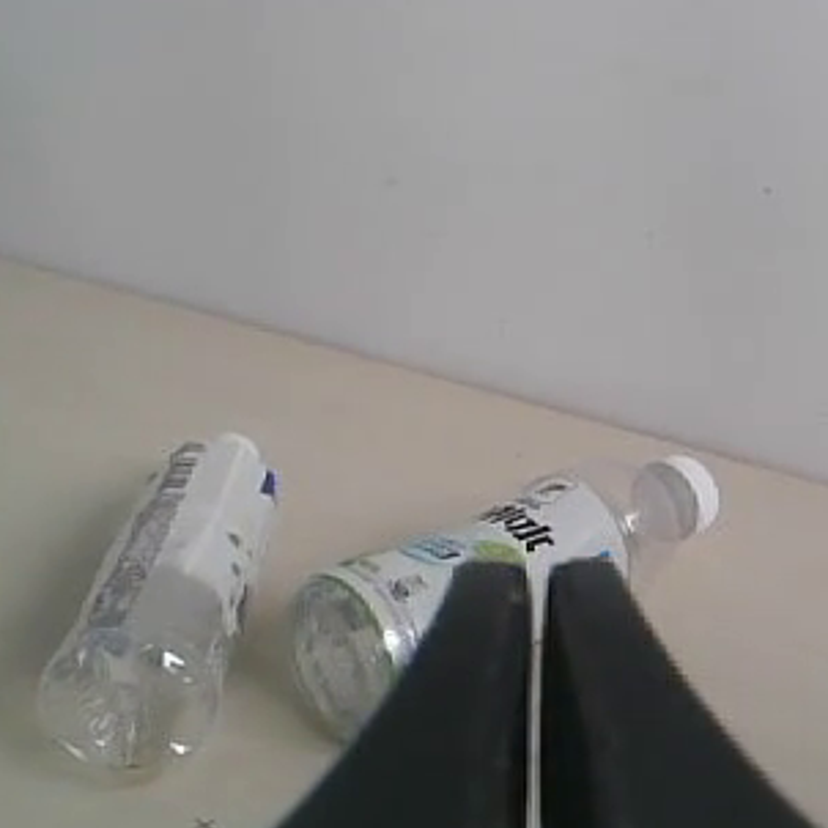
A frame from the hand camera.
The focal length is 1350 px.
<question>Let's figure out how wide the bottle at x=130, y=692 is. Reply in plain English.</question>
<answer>I'd put it at 6.1 centimetres.</answer>
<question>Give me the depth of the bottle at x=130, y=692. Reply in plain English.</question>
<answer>It's about 50.6 centimetres away.</answer>
